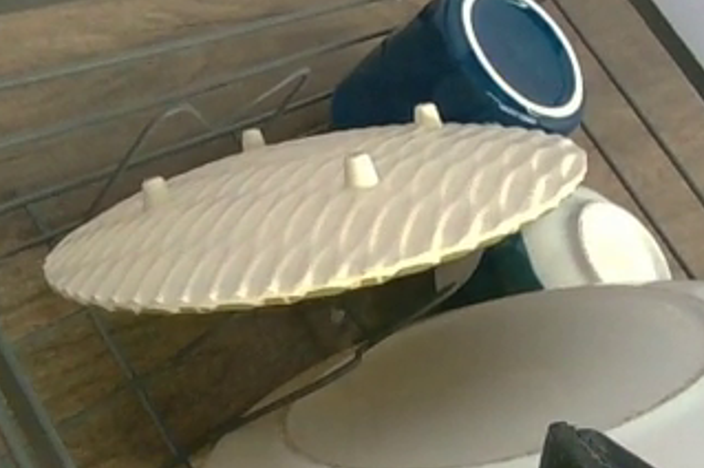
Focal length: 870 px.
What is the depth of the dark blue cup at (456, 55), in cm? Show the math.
Physical size ≈ 9.2 cm
Opposite edges: (370, 54), (575, 58)
Apparent size = √((575 − 370)² + (58 − 54)²) = 205 px
Depth = focal length × physical size ÷ apparent size = 870 × 9.2 ÷ 205 = 39.0 cm
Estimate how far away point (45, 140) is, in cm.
35.2
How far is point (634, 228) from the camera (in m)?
0.380
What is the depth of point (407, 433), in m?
0.232
